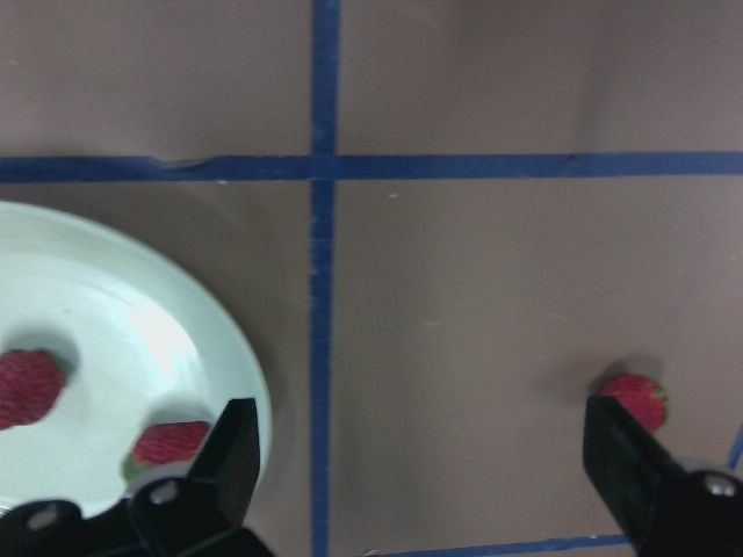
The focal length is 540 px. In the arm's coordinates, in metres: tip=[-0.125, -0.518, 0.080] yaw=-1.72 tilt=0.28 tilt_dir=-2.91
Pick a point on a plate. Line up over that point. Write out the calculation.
Plate: pixel (153, 351)
Where the gripper would land: (390, 284)
Gap right in the image ≈ -0.100 m
Gap up in the image ≈ -0.021 m
Image right, in the arm's axes = (cos(yaw), sin(yaw)) = (cos(-1.72), sin(-1.72)) = (-0.149, -0.989)
Image up, in the arm's axes = (-sin(yaw), cos(yaw)) = (0.989, -0.149)
Move = gap right · image right + gap up · image up = -0.100 · (-0.149, -0.989) + (-0.021) · (0.989, -0.149) = (-0.006, 0.102) m
New position = tip + move = (-0.125, -0.518) + (-0.006, 0.102) = (-0.131, -0.416) m
Length of the move = √((-0.006)² + 0.102²) = 0.102 m
Lined up already (within 0.02 m)? 0.102 ≥ 0.02, so no
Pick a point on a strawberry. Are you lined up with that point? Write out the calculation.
Strawberry: pixel (31, 380)
Where the gripper would land: (390, 284)
Gap right in the image ≈ -0.148 m
Gap up in the image ≈ -0.026 m
Image right, in the arm's axes = (cos(yaw), sin(yaw)) = (cos(-1.72), sin(-1.72)) = (-0.149, -0.989)
Image up, in the arm's axes = (-sin(yaw), cos(yaw)) = (0.989, -0.149)
Move = gap right · image right + gap up · image up = -0.148 · (-0.149, -0.989) + (-0.026) · (0.989, -0.149) = (-0.004, 0.150) m
New position = tip + move = (-0.125, -0.518) + (-0.004, 0.150) = (-0.129, -0.368) m
Length of the move = √((-0.004)² + 0.150²) = 0.150 m
Lined up (within 0.02 m)? 0.150 ≥ 0.02, so no
